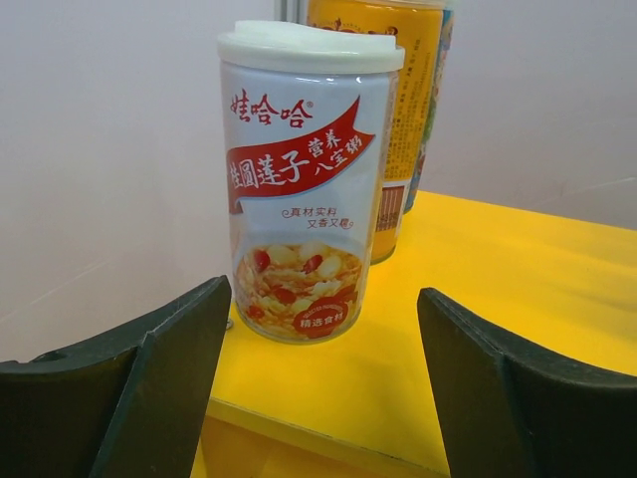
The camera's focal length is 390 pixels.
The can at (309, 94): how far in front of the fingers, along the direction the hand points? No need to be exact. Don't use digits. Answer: Three centimetres
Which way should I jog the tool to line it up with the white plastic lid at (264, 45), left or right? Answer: Left
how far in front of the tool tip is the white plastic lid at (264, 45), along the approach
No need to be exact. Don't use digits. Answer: Four centimetres
